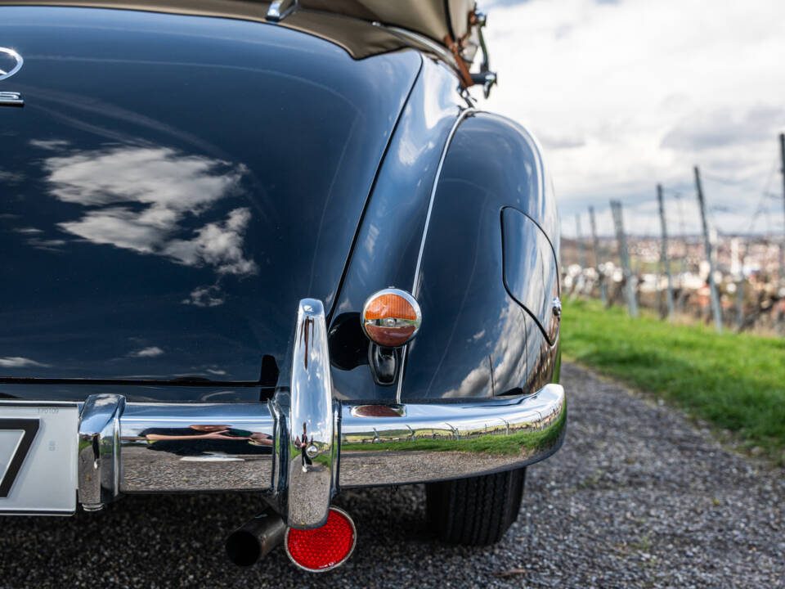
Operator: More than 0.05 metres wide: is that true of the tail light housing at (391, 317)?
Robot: Yes
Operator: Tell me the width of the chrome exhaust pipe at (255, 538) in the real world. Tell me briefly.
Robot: About 0.043 metres.
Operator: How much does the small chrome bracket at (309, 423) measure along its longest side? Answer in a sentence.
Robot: It's 0.257 metres long.
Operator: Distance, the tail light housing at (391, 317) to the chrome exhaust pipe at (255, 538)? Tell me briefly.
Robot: Roughly 0.306 metres in a straight line.
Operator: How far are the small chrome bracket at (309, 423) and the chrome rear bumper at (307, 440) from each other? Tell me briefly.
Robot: Somewhere around 0.019 metres.
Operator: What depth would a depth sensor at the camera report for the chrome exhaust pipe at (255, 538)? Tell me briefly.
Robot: Roughly 1.187 metres.
